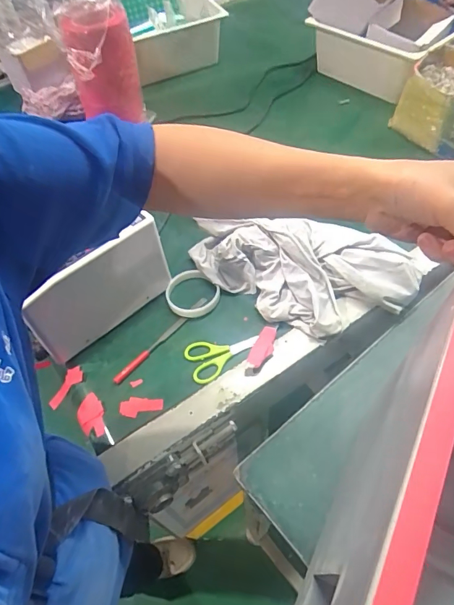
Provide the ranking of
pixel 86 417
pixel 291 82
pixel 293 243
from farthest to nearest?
pixel 291 82
pixel 293 243
pixel 86 417

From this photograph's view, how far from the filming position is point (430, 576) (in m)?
0.436

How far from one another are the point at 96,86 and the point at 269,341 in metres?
0.664

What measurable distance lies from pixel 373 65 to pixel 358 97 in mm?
68

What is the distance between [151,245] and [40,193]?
32.3 centimetres

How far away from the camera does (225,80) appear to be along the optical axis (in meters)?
1.013

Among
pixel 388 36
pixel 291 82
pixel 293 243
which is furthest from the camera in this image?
pixel 291 82

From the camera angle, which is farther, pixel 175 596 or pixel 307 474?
pixel 175 596

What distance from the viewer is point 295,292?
2.043ft

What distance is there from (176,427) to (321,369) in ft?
0.827

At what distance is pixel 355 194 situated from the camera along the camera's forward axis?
0.980 ft

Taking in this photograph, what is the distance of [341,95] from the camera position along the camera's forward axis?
0.946 metres

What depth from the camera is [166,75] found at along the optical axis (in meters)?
1.066

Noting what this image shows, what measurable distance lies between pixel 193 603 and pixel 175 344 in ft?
2.659

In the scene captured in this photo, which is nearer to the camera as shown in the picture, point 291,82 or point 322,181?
point 322,181

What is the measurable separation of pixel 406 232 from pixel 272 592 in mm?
1064

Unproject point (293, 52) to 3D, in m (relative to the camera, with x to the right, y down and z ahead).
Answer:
(0.158, -0.596, 1.004)

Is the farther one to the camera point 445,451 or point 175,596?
point 175,596

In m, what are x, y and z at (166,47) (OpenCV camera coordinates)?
(-0.145, -0.613, 1.014)

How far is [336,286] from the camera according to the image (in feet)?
2.083

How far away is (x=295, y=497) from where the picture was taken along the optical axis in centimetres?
50.1

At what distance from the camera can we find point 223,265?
2.144 feet

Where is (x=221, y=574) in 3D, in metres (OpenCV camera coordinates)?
(-0.013, 0.696, 1.080)
